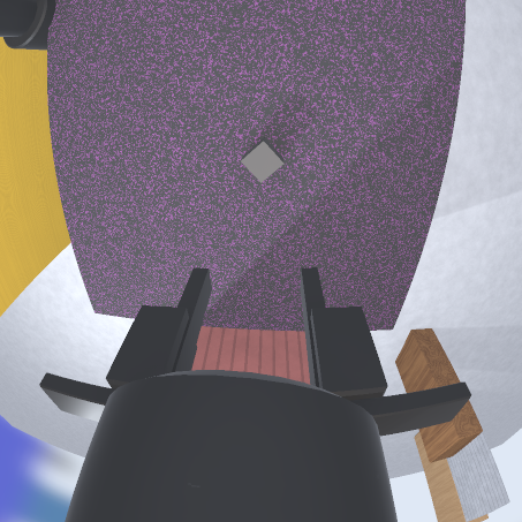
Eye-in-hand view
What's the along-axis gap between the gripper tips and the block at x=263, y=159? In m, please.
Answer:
0.179 m or so.
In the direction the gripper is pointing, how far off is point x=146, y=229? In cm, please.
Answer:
I'd say 20.8 cm.
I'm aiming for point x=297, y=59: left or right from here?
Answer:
Right, I think.
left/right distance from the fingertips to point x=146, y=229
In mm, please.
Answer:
From here, 156 mm left.
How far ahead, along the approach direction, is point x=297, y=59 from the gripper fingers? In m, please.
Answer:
Approx. 0.209 m.
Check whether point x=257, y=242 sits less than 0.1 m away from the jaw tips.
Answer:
No
